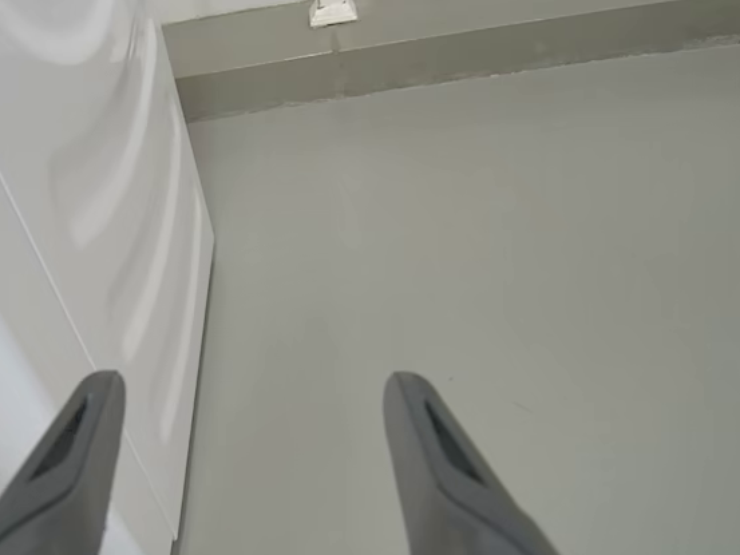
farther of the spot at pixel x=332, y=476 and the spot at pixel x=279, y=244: The spot at pixel x=279, y=244.
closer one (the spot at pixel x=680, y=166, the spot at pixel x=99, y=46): The spot at pixel x=99, y=46.
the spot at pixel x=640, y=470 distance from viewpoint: 491 millimetres.
